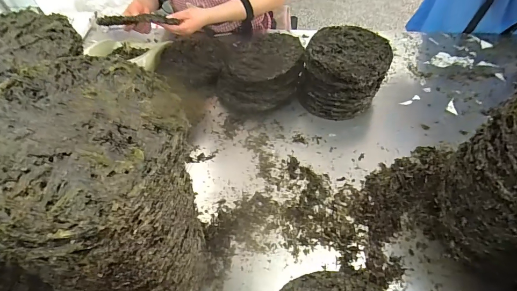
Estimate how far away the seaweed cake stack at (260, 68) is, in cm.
83.5
